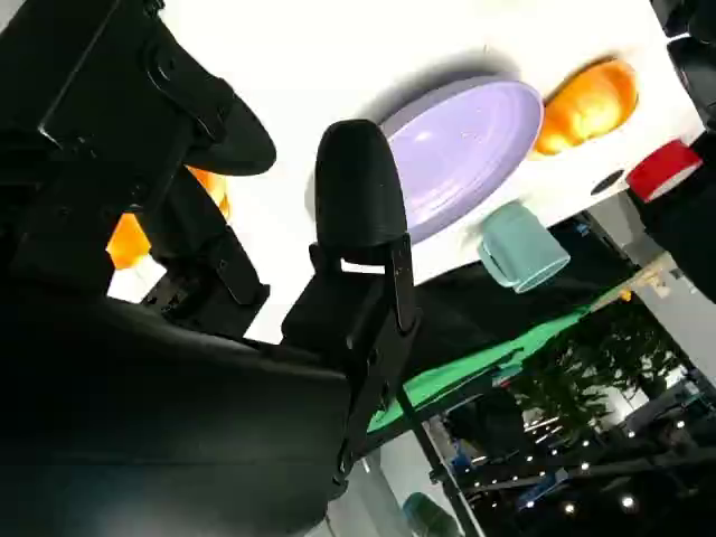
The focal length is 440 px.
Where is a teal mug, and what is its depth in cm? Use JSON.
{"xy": [520, 247], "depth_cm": 52.9}
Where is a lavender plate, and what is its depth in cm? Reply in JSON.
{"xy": [470, 147], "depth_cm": 37.6}
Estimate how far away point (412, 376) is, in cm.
92.5
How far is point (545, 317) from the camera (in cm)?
106.5
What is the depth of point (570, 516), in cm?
416.5
